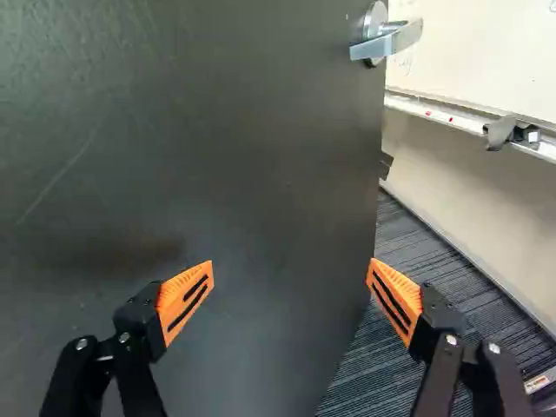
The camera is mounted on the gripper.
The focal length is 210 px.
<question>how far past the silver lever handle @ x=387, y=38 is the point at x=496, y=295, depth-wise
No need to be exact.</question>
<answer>63 centimeters farther.</answer>
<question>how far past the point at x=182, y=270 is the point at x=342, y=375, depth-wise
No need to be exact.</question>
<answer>64 centimeters farther.</answer>
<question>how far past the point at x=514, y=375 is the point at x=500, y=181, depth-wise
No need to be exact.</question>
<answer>74 centimeters farther.</answer>
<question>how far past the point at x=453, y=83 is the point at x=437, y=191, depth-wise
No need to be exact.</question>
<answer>40 centimeters farther.</answer>
